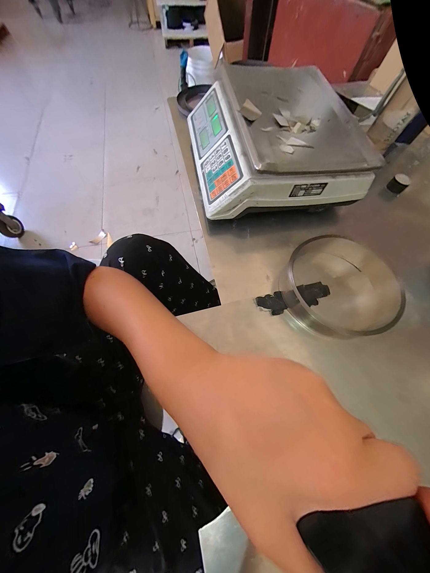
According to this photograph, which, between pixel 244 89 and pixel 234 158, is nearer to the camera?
pixel 234 158

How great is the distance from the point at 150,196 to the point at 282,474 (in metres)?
1.608

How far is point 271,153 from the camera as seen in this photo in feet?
0.999

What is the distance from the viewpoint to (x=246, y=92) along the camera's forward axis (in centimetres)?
38.3

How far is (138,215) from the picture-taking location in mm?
1483

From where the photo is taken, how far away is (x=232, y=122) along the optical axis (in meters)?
0.364

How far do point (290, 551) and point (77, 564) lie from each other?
0.821 ft

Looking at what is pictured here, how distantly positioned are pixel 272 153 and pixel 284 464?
0.374m

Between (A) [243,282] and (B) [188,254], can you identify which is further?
(B) [188,254]

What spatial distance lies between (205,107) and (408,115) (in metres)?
0.485

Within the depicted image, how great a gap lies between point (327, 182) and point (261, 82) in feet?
0.932

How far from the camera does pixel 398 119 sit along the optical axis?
45.6 cm

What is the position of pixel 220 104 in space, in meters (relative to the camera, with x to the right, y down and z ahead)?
(0.012, -0.387, 0.399)

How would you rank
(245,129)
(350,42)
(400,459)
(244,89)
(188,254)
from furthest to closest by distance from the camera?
(188,254) > (350,42) > (244,89) > (245,129) > (400,459)

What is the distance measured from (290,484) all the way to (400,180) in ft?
2.096

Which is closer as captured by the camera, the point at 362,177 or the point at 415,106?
the point at 362,177

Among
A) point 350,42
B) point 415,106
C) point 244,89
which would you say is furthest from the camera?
point 350,42

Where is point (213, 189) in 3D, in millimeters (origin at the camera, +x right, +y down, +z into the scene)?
(-3, -186, 361)

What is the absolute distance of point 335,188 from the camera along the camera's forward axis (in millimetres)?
348

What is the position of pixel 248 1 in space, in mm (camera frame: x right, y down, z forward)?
(151, -1267, 834)

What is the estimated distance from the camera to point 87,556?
0.653ft

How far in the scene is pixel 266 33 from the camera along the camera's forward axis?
117.6cm

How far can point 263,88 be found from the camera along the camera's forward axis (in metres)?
0.402
